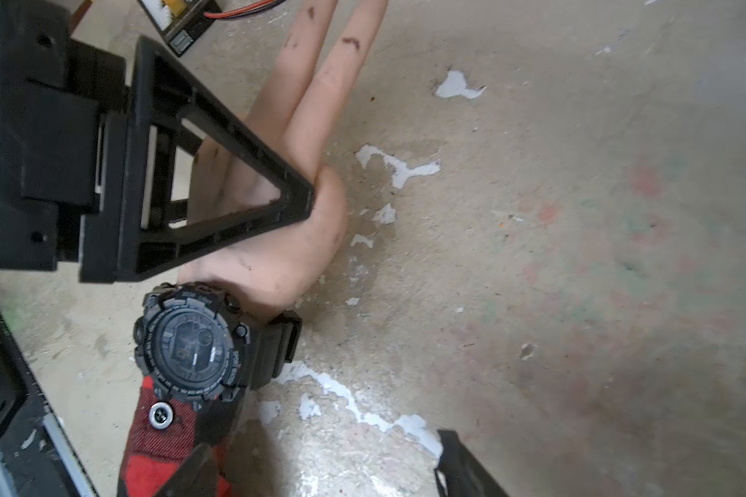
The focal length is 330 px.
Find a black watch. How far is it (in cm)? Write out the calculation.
Location: (207, 352)
Edge pixels: (135, 325), (280, 372)
Apparent span = sqrt((280 - 135)^2 + (372 - 325)^2) = 152 px
Real span ≈ 7.1 cm
Depth = focal length * real span / apparent span = 330 * 7.1 / 152 = 15.4 cm
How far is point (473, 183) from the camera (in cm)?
21.1
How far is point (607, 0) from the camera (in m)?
0.21
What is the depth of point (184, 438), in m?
0.16
